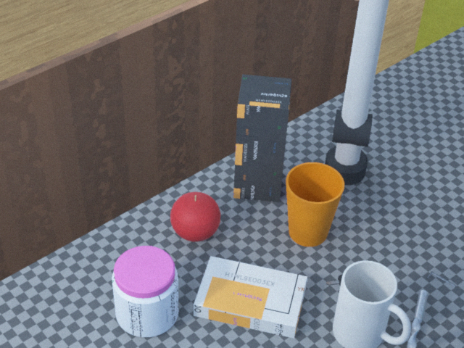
If I drew a straight line from the box seen at [261, 137] to the cup seen at [309, 214], how long would it be?
[a] 5.4 in
[b] 2.5 in
[a]
How far does the mug seen at [364, 316] sit from the surface at [270, 309]?
[a] 2.5 in
[b] 5.4 in
[c] 1.1 in
[d] 11.9 in
[b]
Camera-to-jar seen at [146, 291] range?
[a] 9.9 in
[b] 43.5 in
[c] 91.2 in
[d] 20.7 in
[b]
Not the pixel distance, the real one: how far is the jar seen at [146, 291] from the surface at [431, 246]?
[a] 11.0 in
[b] 18.3 in
[b]
How far does the camera sit from the box seen at [261, 137]?
[a] 50.0 in
[b] 32.8 in
[a]
Roughly how far is the surface at [222, 286] from the surface at [163, 59] in the actual scene?
[a] 12.1 in
[b] 21.7 in
[b]
Where along the depth axis is the mug seen at [364, 316], counting from the camera?
[a] 79.7 in
[b] 43.7 in
[b]
Compute the depth difference, the surface at [163, 59] minus the cup seen at [309, 214].
[a] 14.1 in
[b] 10.0 in
[a]
